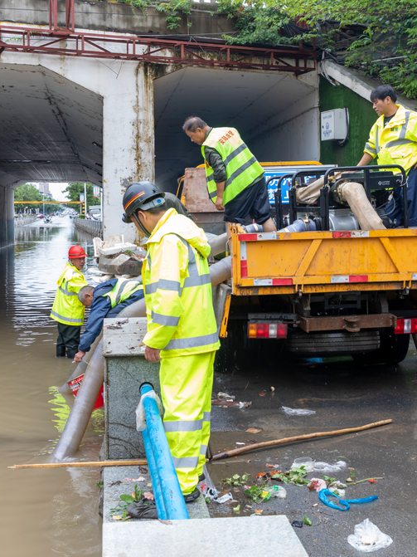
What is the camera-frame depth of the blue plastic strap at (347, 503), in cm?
354.3
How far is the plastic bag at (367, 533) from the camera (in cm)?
310.5
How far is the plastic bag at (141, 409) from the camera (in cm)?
351.8
